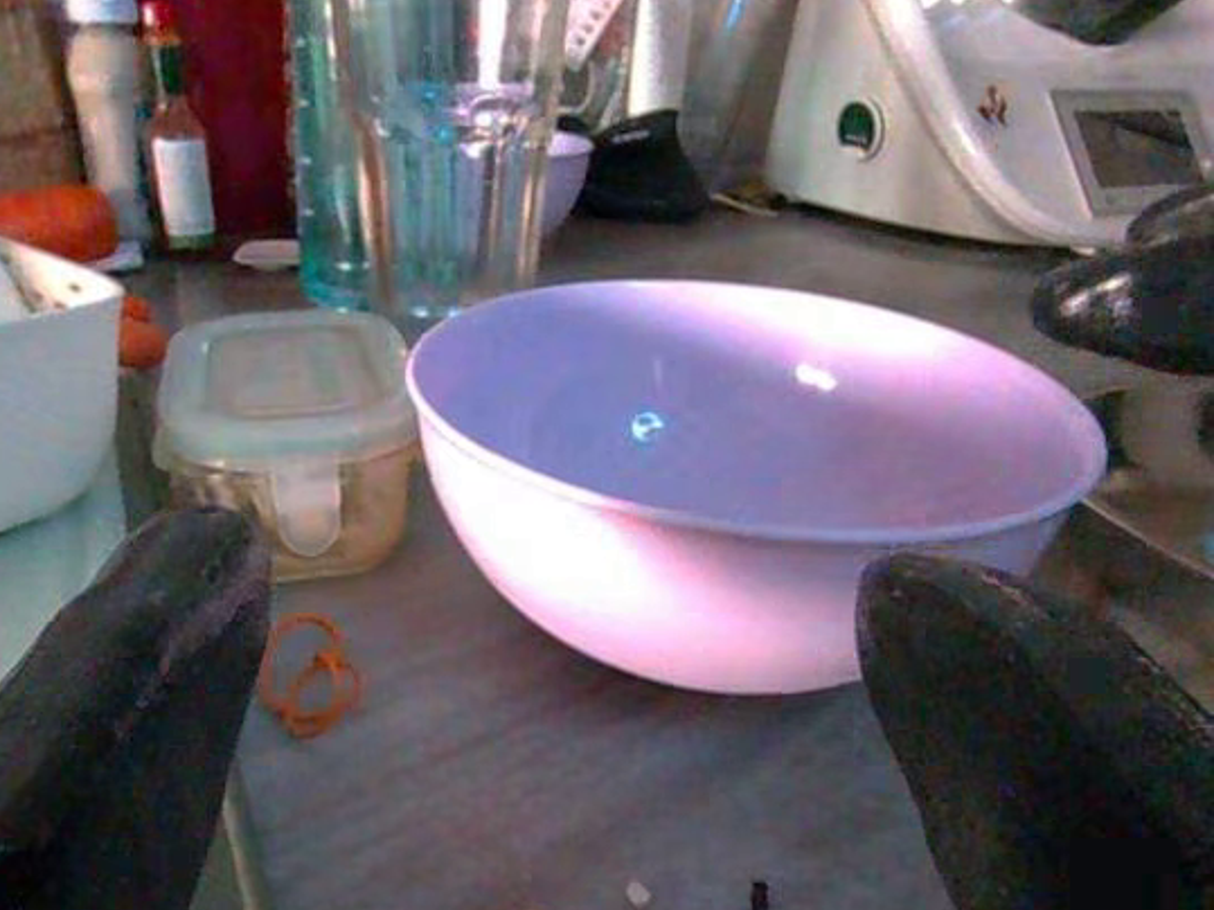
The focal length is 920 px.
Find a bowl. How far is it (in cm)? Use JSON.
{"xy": [676, 467], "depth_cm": 25.3}
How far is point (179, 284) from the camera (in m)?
0.473
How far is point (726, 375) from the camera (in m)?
0.267
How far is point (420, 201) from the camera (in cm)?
32.0
